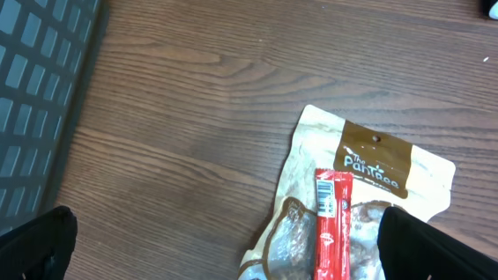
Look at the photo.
Taken left-right from the claw, the tan snack bag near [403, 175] is located 17.1 cm to the right.
